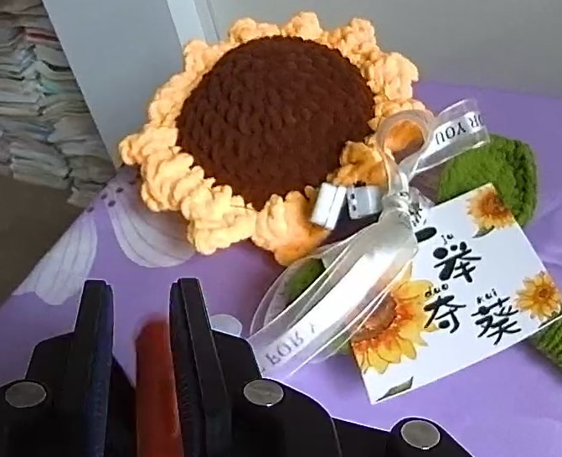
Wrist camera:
Question: What distance is the spot at <378, 378> from the camera at? (in cm) A rough figure will do.
Answer: ~23 cm.

Question: What distance separates the spot at <412, 72> from the camera? (in cm) A rough figure will do.
Answer: ~34 cm.

Question: Which has the larger depth value, the spot at <473, 87> or the spot at <199, 8>?
Answer: The spot at <199, 8>.

Question: Could you estimate how far the spot at <255, 409> is from the camera? (in cm) A rough figure will do.
Answer: ~8 cm.

Question: What's the additional depth of the spot at <473, 80> compared with the spot at <543, 1>? (in cm) A rough figure will do.
Answer: ~11 cm.

